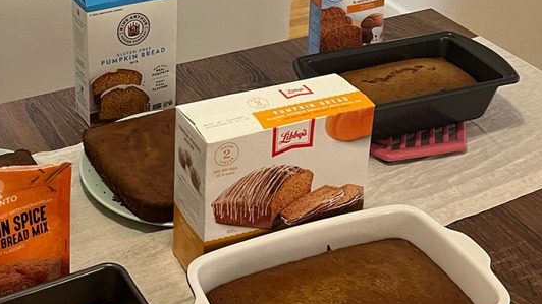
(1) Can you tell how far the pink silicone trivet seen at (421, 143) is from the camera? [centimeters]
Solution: The pink silicone trivet seen at (421, 143) sits about 146.2cm away.
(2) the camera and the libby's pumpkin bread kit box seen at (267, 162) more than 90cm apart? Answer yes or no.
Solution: Yes.
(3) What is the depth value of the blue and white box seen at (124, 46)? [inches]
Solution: It's 57.1in away.
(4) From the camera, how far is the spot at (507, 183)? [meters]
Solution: Roughly 1.412m from the viewpoint.
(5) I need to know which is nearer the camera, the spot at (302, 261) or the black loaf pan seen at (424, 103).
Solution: It looks like the spot at (302, 261) is nearer.
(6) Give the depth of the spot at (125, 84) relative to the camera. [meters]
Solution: The camera is 1.479m from the spot at (125, 84).
